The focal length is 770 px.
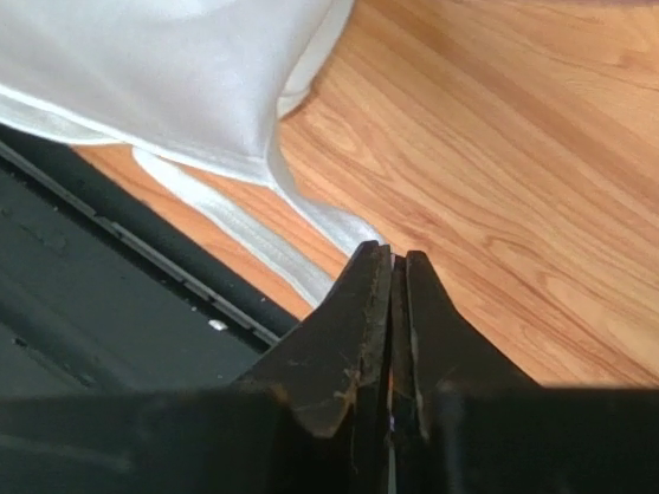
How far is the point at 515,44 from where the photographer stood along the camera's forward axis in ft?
0.915

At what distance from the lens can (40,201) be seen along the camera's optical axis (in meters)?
0.357

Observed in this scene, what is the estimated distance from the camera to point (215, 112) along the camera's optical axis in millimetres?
278

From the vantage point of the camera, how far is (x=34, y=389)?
370mm

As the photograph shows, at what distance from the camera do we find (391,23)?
0.961 feet

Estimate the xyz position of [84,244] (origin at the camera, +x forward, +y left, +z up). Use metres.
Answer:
(0.353, 0.108, 0.002)

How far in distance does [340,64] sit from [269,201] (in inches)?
2.53

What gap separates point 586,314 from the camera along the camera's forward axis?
288mm

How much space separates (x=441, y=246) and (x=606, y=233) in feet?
0.208

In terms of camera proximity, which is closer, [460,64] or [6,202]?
[460,64]

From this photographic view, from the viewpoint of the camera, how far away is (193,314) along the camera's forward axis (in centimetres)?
34.1

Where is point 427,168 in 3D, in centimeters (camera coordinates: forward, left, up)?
(29.8, -3.9, 3.1)

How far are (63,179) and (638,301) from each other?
252 mm

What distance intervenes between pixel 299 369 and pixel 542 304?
221 mm

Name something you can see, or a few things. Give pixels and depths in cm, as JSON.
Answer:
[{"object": "white shoulder strap", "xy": [340, 227], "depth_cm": 30.0}]

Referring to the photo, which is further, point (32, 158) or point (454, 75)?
point (32, 158)

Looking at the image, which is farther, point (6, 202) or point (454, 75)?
point (6, 202)

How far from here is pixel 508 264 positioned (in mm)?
294
